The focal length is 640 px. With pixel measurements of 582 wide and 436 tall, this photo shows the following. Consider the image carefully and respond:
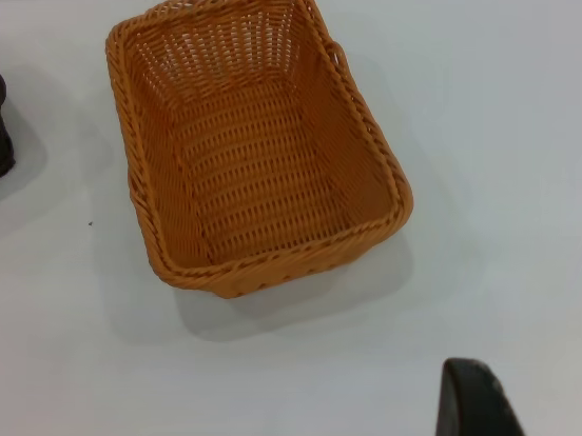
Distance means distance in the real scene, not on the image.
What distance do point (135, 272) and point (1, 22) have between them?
14.78 inches

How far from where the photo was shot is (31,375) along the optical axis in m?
0.492

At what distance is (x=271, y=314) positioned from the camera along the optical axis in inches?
20.18

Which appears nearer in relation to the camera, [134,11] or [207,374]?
[207,374]

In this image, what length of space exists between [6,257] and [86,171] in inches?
4.18

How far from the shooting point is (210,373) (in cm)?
48.7

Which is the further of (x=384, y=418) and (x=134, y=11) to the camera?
(x=134, y=11)

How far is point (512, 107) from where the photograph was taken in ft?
2.048

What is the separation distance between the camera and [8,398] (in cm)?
48.3

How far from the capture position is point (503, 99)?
2.069 ft

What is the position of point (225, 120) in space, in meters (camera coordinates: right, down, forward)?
(-0.063, -0.094, 0.618)

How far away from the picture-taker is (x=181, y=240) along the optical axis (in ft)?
1.666

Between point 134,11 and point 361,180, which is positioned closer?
point 361,180

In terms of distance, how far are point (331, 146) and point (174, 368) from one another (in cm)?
23.2

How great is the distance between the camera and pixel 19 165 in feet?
1.995

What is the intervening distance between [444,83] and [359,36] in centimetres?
11.0

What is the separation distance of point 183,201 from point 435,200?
221 millimetres

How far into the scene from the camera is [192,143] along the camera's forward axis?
0.604 meters

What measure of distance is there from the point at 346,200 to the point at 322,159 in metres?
0.053

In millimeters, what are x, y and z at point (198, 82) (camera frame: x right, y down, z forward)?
(-90, -132, 626)

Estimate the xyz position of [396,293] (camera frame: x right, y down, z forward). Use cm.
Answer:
(8.6, 6.1, 51.8)
